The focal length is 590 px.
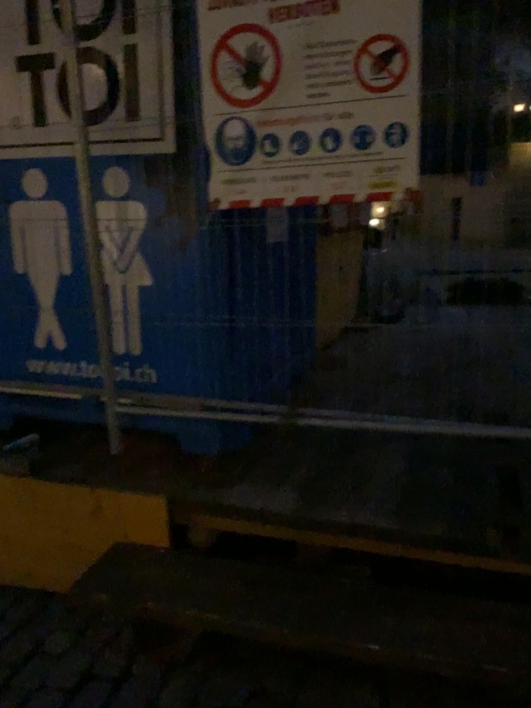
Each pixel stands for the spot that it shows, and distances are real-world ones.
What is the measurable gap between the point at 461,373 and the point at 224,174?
203cm

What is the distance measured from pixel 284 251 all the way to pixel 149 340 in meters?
0.90

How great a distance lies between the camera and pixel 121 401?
206 centimetres

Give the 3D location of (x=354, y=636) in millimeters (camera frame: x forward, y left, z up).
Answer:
(1533, -232, -751)

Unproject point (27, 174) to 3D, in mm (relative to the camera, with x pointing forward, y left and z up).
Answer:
(2035, 814, 591)

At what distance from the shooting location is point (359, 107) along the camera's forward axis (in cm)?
157

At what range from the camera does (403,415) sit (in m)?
2.80

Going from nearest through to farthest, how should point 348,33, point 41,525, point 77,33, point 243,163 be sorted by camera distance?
point 348,33, point 243,163, point 77,33, point 41,525

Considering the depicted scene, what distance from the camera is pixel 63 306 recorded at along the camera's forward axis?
2.11 metres

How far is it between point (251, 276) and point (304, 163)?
0.59m

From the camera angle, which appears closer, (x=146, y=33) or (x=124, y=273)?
(x=146, y=33)

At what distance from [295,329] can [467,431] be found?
1.29 metres

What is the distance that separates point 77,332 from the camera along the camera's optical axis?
211cm

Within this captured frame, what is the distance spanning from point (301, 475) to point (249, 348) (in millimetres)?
496

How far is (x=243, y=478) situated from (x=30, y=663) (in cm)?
88

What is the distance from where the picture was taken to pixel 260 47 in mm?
1602

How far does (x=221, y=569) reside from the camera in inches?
72.8

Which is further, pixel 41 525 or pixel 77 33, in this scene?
pixel 41 525

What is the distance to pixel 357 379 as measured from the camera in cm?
312

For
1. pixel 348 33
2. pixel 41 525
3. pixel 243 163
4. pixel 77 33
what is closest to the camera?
pixel 348 33

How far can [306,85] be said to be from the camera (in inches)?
62.7

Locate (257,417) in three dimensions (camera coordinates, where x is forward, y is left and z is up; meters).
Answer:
(1.92, 0.02, -0.23)

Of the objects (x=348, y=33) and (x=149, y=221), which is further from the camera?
(x=149, y=221)
